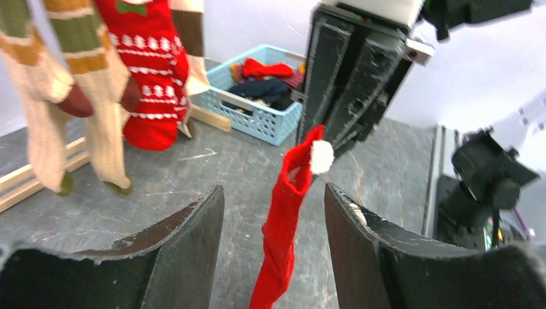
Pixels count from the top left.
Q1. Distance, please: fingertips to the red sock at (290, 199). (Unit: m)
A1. 0.017

